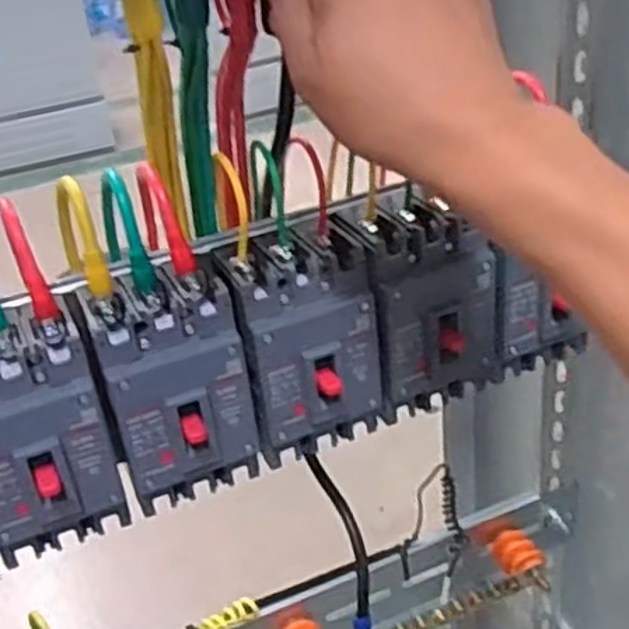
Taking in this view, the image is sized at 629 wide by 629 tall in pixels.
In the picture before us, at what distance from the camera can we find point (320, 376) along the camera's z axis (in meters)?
0.495

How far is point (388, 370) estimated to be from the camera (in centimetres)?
51.9

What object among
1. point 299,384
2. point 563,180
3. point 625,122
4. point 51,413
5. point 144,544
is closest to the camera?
point 563,180

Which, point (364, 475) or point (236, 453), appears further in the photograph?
point (364, 475)

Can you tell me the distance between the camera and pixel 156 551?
1257 millimetres

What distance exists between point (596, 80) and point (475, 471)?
1.491 ft

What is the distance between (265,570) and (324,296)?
891 millimetres

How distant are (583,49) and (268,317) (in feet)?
0.912

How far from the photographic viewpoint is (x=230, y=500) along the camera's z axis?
128.4cm

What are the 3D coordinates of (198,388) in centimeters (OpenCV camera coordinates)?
(-6.3, 4.0, 46.5)

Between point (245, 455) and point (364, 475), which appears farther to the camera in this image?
point (364, 475)

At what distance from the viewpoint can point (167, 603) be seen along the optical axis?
124.9 cm

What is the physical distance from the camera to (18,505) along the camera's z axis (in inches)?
17.66

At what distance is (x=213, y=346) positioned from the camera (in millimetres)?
463

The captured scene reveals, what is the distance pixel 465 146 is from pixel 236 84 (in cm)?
18.1

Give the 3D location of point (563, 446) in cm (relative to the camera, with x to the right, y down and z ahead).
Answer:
(20.7, 11.0, 73.2)

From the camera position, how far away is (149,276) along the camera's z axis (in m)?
0.468

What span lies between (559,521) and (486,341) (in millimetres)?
284

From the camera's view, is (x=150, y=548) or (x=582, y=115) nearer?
(x=582, y=115)

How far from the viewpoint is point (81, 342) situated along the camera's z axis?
0.446 metres

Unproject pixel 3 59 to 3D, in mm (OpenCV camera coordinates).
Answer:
(-921, -754, 2539)

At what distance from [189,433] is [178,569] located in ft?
2.824

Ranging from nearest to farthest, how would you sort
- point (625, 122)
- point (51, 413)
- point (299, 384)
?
point (51, 413), point (299, 384), point (625, 122)
